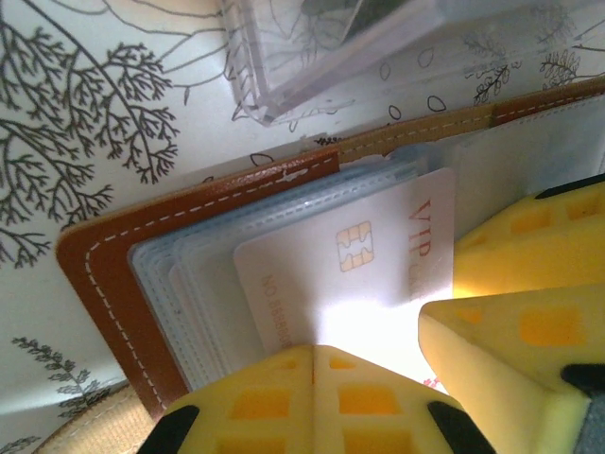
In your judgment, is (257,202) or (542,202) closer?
(257,202)

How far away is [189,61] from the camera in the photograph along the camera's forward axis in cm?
6.3

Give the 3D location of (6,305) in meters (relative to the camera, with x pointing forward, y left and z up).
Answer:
(0.066, 0.054, -0.014)

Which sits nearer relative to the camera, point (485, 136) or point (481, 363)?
point (481, 363)

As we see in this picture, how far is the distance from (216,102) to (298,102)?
1.7 centimetres

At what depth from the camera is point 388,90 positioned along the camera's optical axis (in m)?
0.08

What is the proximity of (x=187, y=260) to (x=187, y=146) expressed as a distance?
0.02m

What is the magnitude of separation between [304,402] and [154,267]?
0.04 meters

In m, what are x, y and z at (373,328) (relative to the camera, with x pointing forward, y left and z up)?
(0.098, -0.018, -0.027)

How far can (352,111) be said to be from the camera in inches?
3.23

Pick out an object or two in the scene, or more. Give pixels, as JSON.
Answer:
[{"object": "clear plastic tray", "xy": [313, 65]}]

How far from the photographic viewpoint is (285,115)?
0.247 ft

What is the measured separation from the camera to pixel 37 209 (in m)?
0.06

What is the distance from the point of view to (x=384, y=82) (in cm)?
8.3

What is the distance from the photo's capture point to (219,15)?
6.2 centimetres

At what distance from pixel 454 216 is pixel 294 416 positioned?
0.220 ft

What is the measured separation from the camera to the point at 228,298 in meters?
0.08

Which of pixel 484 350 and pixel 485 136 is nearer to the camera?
pixel 484 350
